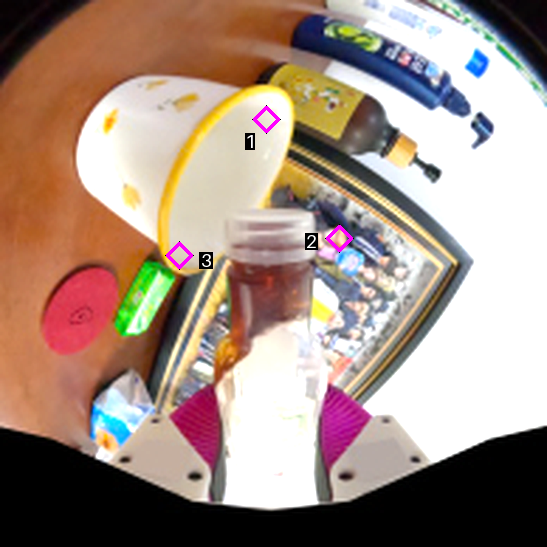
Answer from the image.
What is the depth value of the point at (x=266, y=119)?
About 10.8 cm from the camera.
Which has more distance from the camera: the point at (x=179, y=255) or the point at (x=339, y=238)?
The point at (x=339, y=238), I'd say.
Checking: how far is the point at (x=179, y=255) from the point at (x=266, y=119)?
I'd say 8.0 cm.
